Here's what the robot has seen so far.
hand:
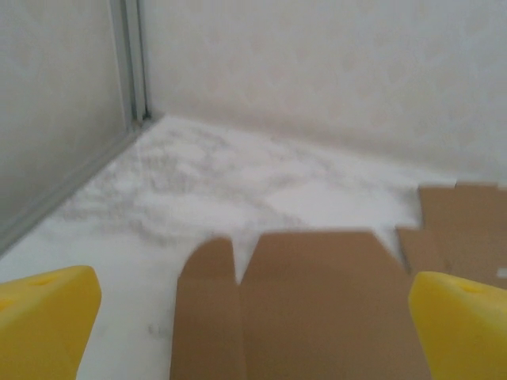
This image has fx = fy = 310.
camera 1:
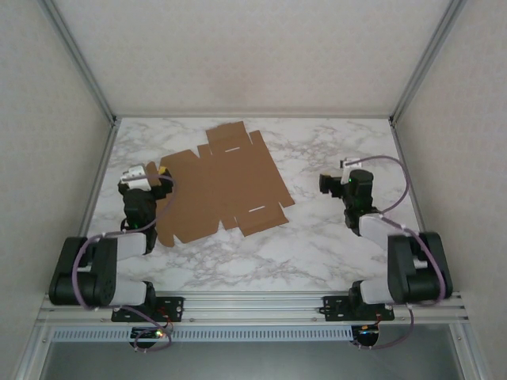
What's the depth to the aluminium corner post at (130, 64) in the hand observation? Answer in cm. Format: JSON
{"result_cm": 46.8}
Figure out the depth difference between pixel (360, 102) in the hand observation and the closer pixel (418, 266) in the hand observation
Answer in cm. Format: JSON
{"result_cm": 14.8}
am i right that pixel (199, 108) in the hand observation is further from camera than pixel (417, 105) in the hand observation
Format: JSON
{"result": true}
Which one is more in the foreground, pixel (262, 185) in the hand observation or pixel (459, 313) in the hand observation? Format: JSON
{"result": "pixel (459, 313) in the hand observation"}
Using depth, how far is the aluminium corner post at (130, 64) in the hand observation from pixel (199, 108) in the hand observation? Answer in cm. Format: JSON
{"result_cm": 12.2}
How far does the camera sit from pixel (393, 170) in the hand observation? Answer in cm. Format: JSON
{"result_cm": 44.3}
